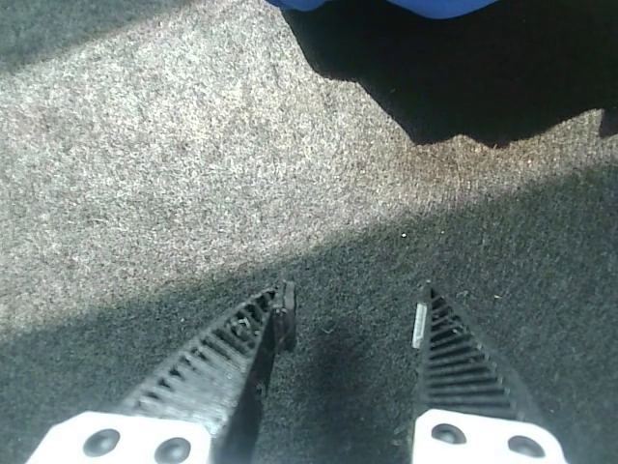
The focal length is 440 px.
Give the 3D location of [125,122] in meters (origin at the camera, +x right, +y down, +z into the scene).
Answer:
(-0.066, -0.039, 0.162)

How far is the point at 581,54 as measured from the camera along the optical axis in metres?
0.145

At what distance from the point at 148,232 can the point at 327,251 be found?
0.214 ft

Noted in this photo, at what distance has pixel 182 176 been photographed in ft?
0.519

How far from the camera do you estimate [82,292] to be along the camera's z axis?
0.524 feet

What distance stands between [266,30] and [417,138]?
0.066m

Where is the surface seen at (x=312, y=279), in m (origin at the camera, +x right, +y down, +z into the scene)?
(0.003, 0.018, 0.150)

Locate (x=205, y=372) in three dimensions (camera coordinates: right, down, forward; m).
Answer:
(-0.021, 0.031, 0.094)

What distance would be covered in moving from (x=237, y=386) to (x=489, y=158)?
109 millimetres

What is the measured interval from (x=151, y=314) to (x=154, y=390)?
0.232ft

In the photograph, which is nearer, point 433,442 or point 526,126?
point 433,442

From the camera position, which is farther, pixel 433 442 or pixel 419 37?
pixel 419 37

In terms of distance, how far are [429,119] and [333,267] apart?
0.197ft

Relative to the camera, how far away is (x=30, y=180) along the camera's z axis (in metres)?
0.166

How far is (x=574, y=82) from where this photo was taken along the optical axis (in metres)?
0.145

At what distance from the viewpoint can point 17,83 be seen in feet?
0.555

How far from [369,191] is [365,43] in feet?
0.170

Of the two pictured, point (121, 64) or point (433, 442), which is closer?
point (433, 442)

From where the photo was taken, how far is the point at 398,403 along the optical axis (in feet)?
0.472

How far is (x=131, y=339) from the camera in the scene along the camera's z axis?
156 mm

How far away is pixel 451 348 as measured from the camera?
0.334 ft
